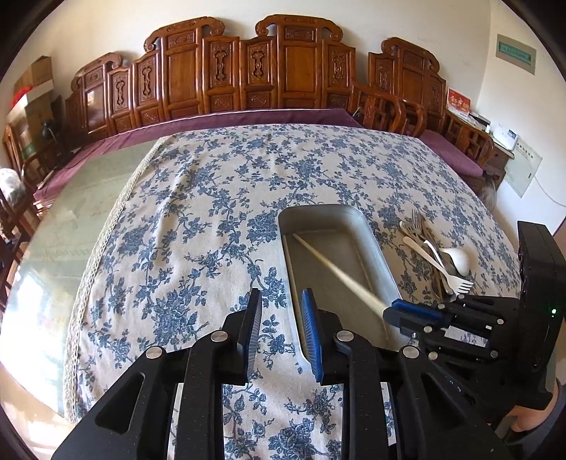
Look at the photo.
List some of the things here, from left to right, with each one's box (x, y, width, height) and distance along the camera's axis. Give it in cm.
purple seat cushion: [34, 109, 328, 92], 104.0 cm
blue floral tablecloth: [67, 125, 452, 335], 33.2 cm
metal tray: [278, 204, 129, 146], 33.4 cm
metal fork: [403, 209, 51, 87], 35.4 cm
purple seat cushion: [420, 130, 63, 47], 86.5 cm
white spoon: [439, 248, 31, 28], 28.5 cm

